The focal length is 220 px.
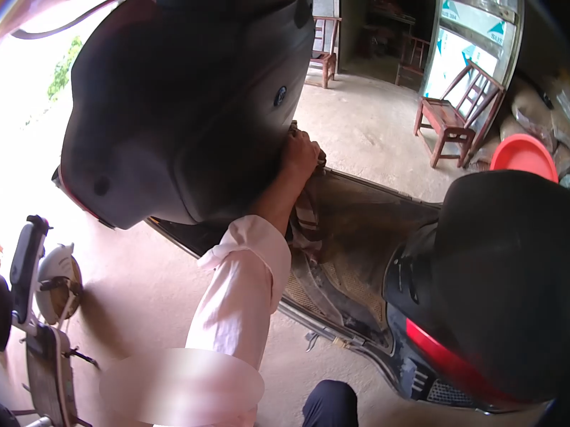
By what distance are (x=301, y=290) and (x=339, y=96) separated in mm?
1604

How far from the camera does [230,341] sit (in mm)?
177

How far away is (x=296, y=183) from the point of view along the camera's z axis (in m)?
0.394

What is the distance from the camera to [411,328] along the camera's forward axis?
0.355 metres

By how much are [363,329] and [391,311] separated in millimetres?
79

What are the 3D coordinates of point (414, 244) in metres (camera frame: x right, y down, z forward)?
(0.300, 0.070, 0.439)

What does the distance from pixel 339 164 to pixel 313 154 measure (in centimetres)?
74.5

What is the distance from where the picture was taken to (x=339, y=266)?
535mm

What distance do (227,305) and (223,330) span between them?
2.7 cm

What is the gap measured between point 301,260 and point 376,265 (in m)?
0.196

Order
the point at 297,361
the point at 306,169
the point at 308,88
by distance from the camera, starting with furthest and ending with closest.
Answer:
1. the point at 308,88
2. the point at 297,361
3. the point at 306,169

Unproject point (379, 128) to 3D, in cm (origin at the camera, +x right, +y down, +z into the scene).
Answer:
(65.1, -58.1, 131.9)

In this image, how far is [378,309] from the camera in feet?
1.500

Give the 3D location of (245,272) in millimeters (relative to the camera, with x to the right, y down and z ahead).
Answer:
(-44, 66, 236)

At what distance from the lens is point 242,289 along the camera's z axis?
220 millimetres

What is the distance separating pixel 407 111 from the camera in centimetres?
145.2

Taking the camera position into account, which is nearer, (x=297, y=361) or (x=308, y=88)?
(x=297, y=361)

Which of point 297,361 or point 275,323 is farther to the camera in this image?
point 275,323

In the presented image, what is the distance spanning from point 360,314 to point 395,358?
15.1cm

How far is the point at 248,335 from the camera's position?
189 mm

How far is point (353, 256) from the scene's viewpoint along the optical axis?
53.9 centimetres

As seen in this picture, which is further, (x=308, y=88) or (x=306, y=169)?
(x=308, y=88)

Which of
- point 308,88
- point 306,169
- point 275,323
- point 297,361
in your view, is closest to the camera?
point 306,169
